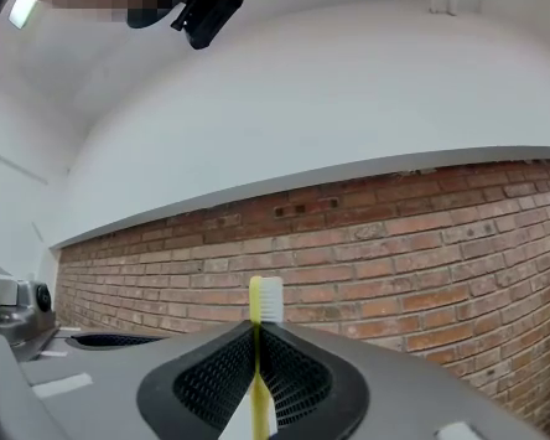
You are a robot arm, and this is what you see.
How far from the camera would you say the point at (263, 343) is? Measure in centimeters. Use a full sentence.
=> The z-distance from the camera to the point at (263, 343) is 9.5 cm.
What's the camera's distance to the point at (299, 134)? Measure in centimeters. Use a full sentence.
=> From where the picture was taken, the point at (299, 134) is about 58.0 cm away.
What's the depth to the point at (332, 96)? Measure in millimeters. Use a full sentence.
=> From where the picture was taken, the point at (332, 96) is about 604 mm away.
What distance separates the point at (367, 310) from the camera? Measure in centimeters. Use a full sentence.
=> The depth of the point at (367, 310) is 47.6 cm.
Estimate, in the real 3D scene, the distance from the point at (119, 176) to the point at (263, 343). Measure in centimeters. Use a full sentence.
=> The vector from the point at (119, 176) to the point at (263, 343) has a length of 113.5 cm.
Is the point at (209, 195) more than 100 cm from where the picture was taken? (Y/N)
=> N
